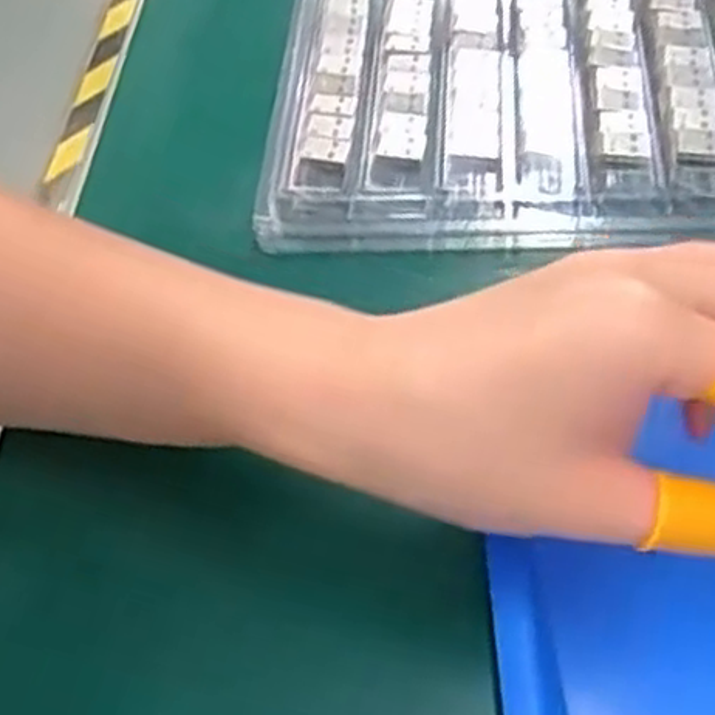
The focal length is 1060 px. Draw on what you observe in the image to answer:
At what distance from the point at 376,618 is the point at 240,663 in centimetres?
4.7

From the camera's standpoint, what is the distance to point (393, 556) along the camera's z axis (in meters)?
0.376

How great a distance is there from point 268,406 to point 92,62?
161.8 cm

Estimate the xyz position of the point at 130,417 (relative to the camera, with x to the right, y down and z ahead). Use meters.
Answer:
(-0.063, 0.016, 0.310)

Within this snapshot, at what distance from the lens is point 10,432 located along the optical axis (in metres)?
0.358

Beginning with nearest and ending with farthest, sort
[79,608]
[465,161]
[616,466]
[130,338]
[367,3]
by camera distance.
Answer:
1. [616,466]
2. [130,338]
3. [79,608]
4. [465,161]
5. [367,3]

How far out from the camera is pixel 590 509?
0.822ft

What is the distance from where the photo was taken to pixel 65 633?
0.351 metres

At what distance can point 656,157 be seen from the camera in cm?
38.0

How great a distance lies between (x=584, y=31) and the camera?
423mm

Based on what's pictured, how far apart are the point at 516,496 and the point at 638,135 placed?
0.629ft

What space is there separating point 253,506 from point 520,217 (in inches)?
5.36

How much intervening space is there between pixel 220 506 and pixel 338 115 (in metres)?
0.155

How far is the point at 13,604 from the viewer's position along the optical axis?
1.143 feet

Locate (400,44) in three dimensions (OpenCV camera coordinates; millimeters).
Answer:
(17, -131, 434)

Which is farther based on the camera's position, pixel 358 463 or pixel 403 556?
pixel 403 556

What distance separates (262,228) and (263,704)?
164mm

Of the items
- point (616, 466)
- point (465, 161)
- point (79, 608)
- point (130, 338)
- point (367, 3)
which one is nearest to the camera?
point (616, 466)

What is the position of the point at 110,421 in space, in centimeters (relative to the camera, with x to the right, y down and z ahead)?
(-7.0, 1.8, 31.8)

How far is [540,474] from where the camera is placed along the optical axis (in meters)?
0.246

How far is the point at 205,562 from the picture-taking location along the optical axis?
1.196 ft

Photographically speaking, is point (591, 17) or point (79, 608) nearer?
point (79, 608)
